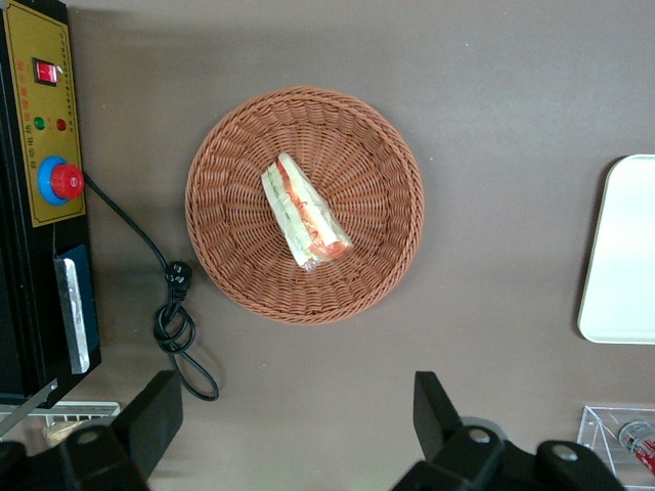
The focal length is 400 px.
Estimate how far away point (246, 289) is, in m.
0.527
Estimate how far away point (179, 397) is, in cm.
15.4
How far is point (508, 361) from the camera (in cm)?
59.5
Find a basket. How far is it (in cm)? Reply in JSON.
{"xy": [235, 276], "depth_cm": 53.0}
